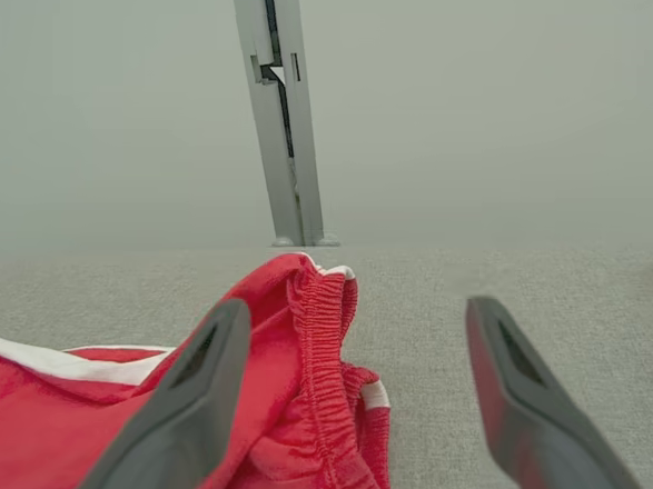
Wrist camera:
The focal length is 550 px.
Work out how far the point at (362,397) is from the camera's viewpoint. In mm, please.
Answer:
282
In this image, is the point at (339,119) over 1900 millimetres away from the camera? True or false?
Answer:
False.
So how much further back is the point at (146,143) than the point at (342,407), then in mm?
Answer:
577
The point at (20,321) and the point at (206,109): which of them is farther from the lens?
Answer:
point at (206,109)
